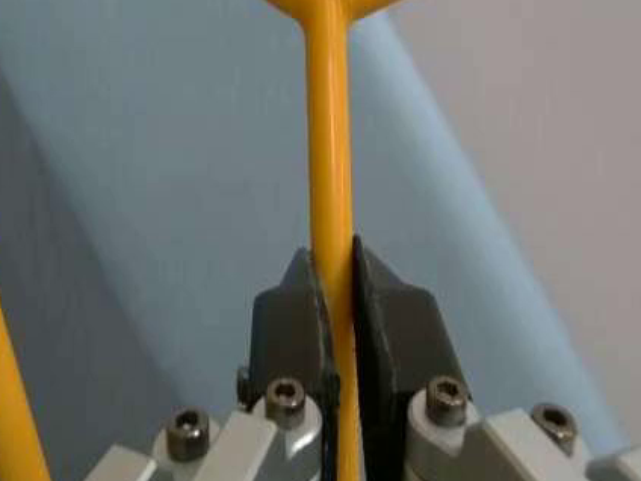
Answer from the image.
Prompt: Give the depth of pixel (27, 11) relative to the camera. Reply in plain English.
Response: Pixel (27, 11) is at a depth of 0.593m.

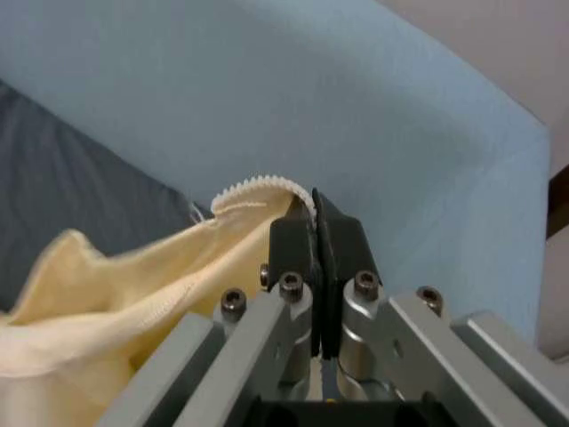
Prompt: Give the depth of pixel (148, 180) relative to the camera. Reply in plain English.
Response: Pixel (148, 180) is at a depth of 0.655m.

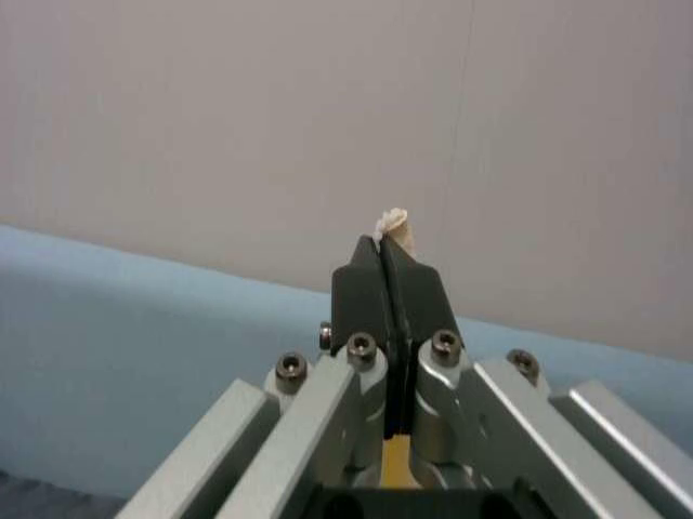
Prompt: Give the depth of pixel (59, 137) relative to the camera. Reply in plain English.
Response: Pixel (59, 137) is at a depth of 0.759m.

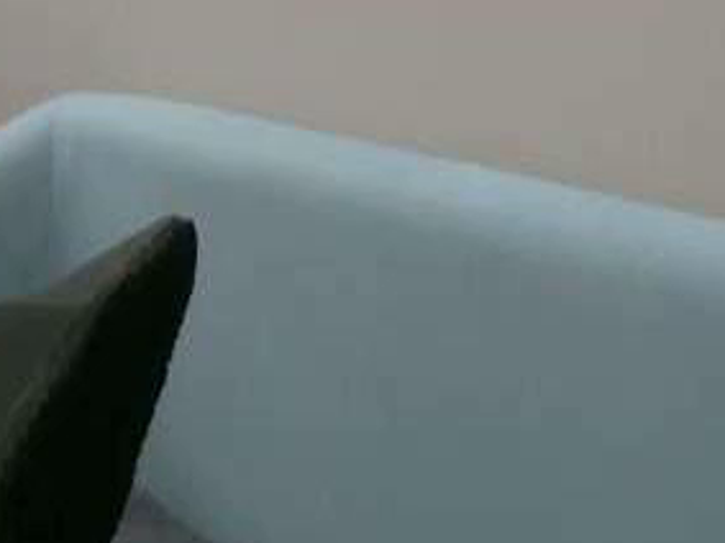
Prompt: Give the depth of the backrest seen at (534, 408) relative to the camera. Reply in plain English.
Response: The backrest seen at (534, 408) is at a depth of 0.784m.

